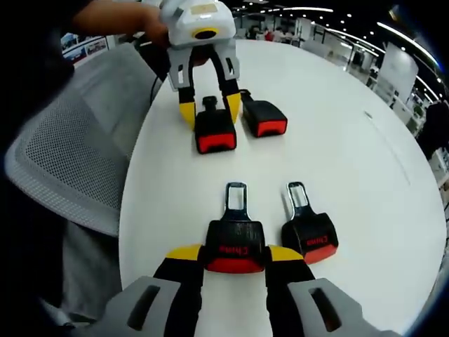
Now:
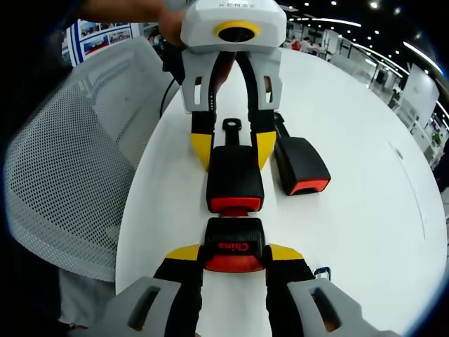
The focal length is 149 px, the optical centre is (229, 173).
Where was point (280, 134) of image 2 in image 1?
[246, 101]
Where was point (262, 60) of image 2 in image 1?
[223, 48]
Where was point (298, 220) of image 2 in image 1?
[268, 154]
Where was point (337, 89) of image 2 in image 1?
[304, 69]
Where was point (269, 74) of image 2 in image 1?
[229, 56]
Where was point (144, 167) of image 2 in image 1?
[142, 138]
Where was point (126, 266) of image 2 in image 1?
[129, 214]
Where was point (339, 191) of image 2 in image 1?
[303, 135]
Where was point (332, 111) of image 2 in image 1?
[297, 85]
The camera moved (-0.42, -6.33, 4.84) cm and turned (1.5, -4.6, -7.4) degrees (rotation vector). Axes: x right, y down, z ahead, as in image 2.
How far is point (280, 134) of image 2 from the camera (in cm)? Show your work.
Match in image 1: (246, 101)
Lens distortion: too large to triangulate
Depth ≈ 20.1 cm
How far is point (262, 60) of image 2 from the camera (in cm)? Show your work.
Match in image 1: (223, 48)
Lens distortion: too large to triangulate
Depth ≈ 11.0 cm
